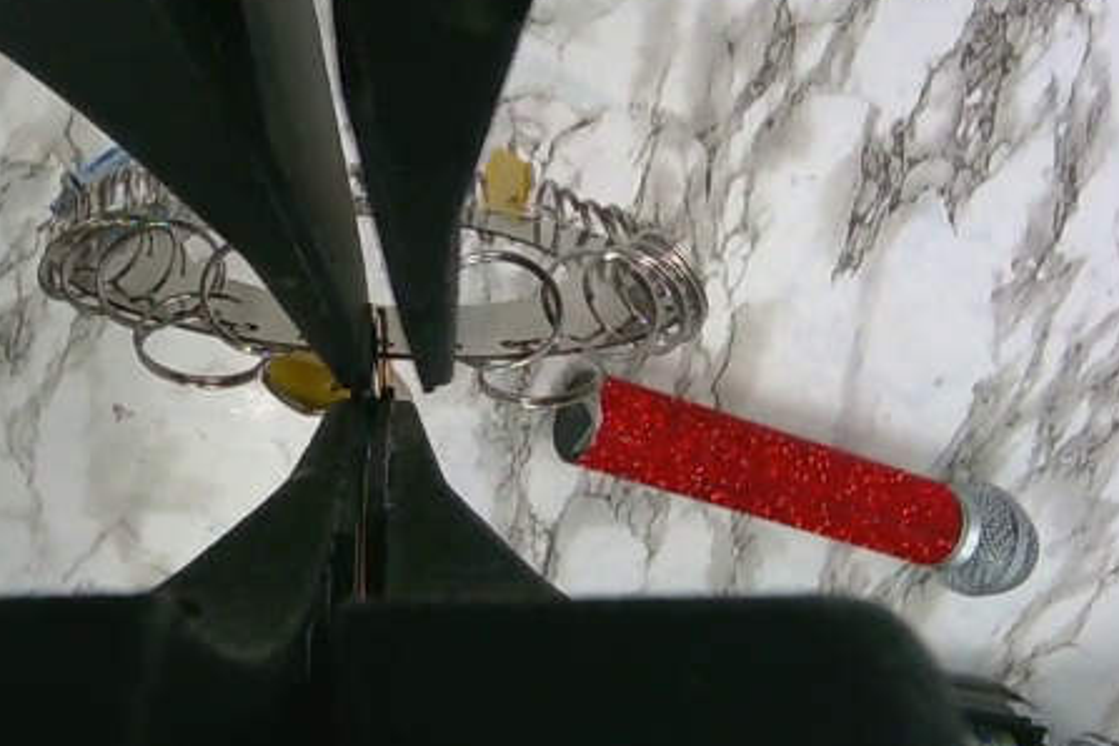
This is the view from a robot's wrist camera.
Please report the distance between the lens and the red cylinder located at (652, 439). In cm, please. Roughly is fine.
39
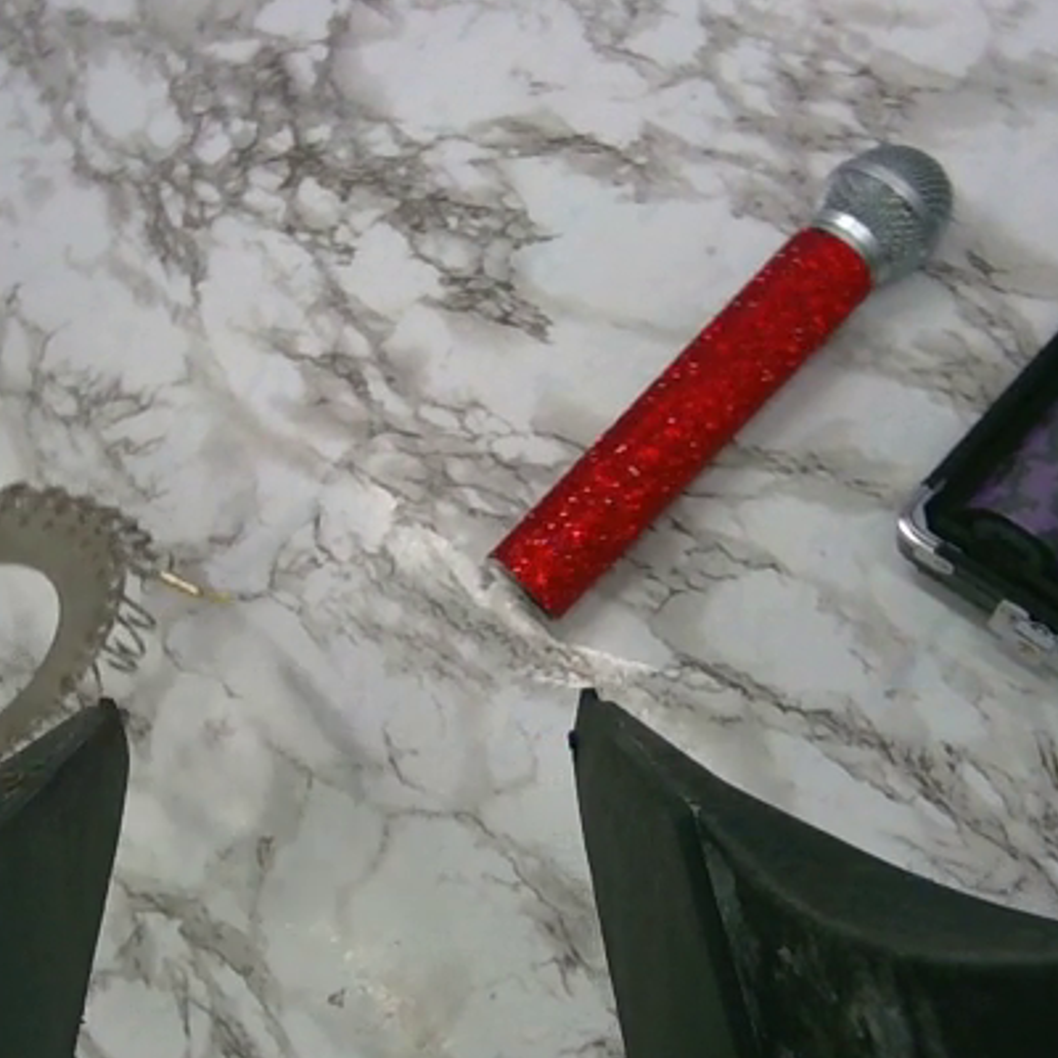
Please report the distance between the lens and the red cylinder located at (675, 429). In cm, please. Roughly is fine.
40
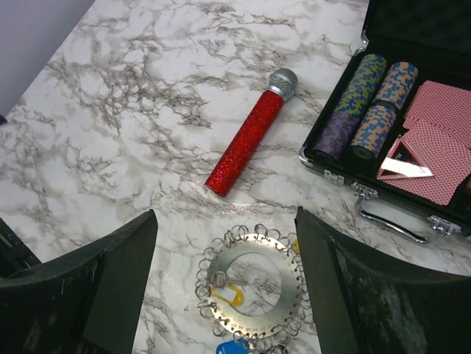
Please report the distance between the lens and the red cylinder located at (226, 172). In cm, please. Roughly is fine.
44
